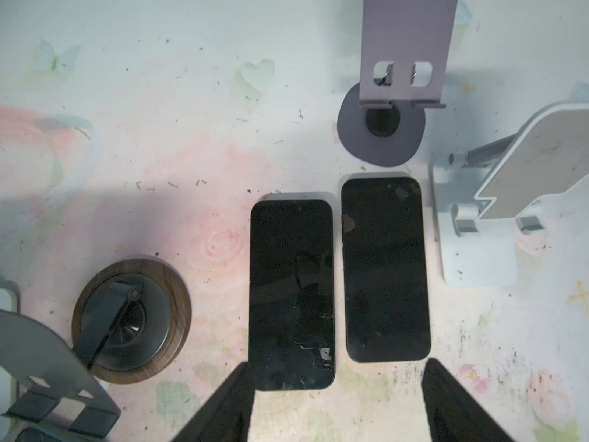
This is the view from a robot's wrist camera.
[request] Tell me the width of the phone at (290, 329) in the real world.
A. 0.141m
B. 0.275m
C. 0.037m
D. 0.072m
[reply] D
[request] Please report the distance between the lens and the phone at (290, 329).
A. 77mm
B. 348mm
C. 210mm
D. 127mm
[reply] C
